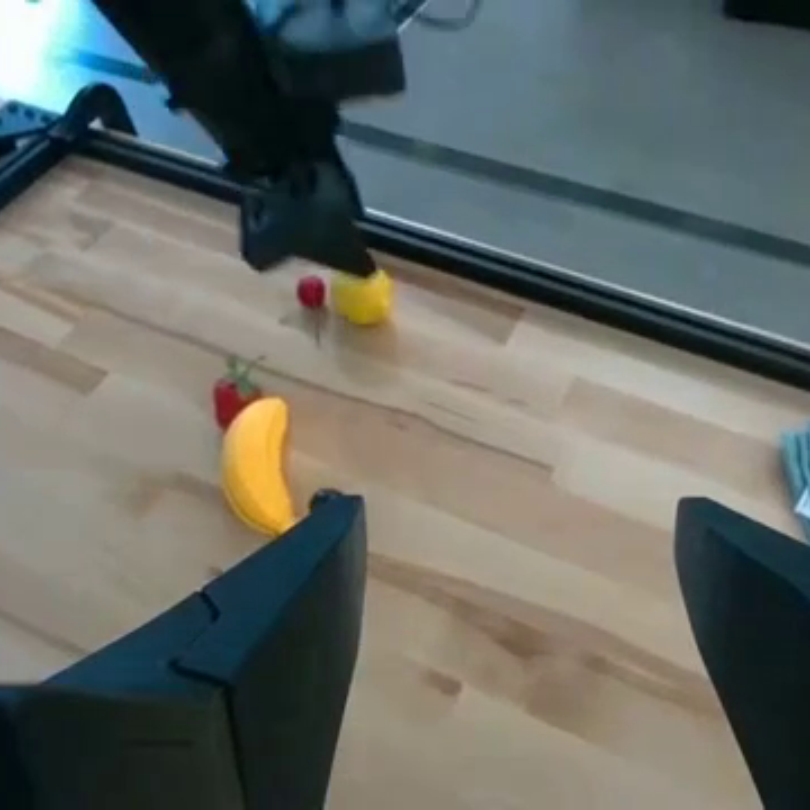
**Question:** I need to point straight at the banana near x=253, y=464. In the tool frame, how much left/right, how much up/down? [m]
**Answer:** 0.142 to the left, 0.134 down

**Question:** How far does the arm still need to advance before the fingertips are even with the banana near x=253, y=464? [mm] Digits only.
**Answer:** 303

